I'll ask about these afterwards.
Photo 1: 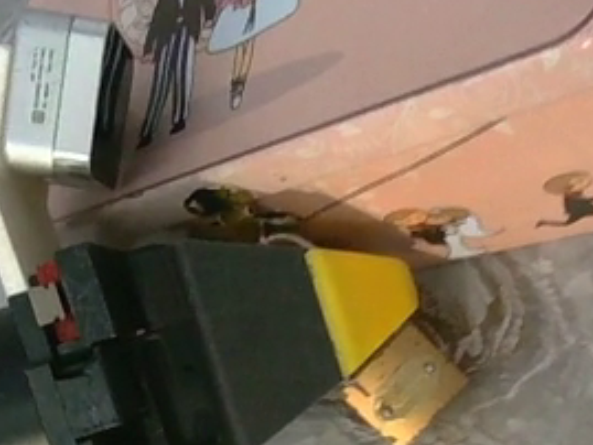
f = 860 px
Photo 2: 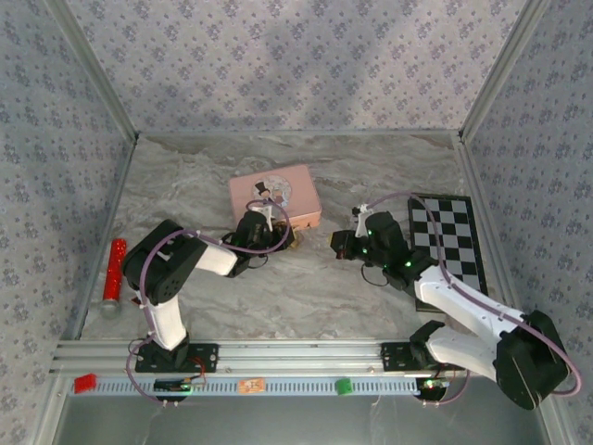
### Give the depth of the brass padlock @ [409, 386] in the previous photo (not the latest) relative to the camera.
23 cm

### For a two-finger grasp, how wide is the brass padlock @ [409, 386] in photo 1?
3 cm

